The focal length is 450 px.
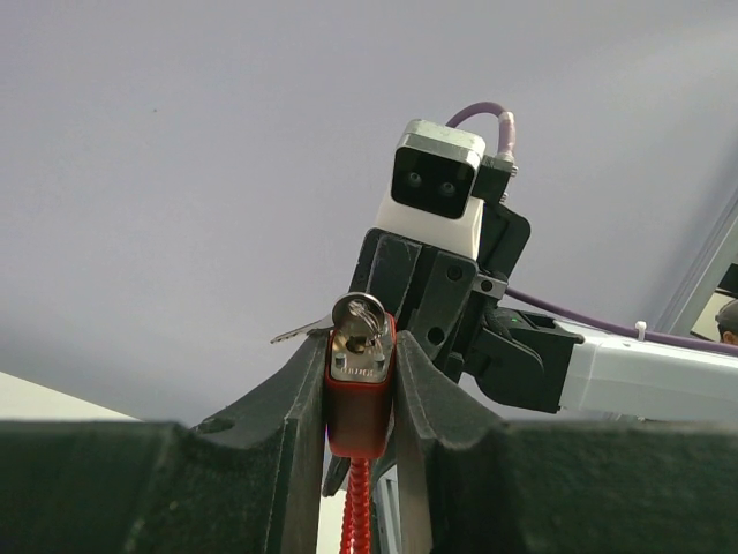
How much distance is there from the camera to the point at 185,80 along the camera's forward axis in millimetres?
545

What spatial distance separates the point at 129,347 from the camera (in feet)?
2.045

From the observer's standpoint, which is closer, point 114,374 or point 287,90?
point 287,90

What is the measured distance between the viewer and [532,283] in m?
0.632

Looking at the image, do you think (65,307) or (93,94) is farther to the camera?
(65,307)

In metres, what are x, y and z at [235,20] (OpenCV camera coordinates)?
(-0.162, -0.314, 0.530)

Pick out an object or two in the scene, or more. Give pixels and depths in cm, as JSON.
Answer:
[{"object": "silver key", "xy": [360, 315], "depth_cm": 11.8}]

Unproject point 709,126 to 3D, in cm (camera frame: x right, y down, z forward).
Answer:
(44.5, -20.7, 58.3)

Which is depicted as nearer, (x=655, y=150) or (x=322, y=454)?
(x=322, y=454)

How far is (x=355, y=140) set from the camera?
0.572m

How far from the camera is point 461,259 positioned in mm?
218

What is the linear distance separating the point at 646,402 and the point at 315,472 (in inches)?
11.60

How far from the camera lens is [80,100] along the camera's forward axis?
54.5cm

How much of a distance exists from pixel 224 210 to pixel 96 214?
16.6 cm

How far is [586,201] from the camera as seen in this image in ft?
1.980

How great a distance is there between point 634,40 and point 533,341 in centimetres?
47.9

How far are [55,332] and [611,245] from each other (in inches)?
30.71

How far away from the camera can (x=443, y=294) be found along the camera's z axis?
21.4 cm
